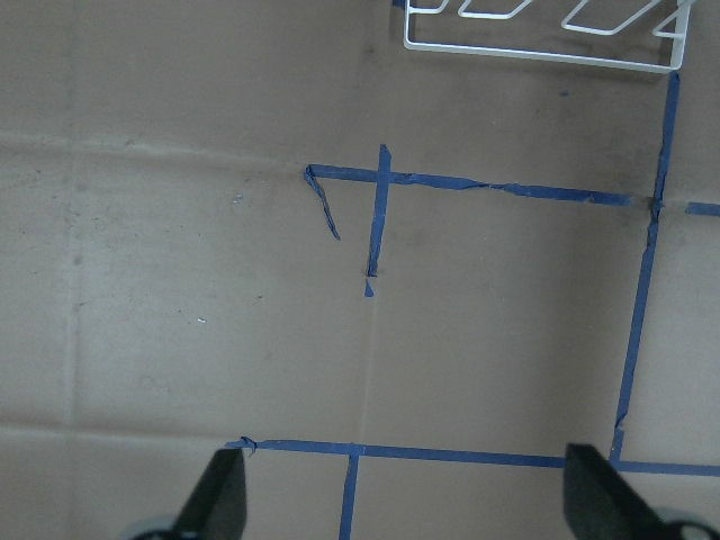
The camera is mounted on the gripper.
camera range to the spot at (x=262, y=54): 418 millimeters
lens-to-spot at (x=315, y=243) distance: 441 millimeters
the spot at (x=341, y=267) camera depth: 444 millimeters
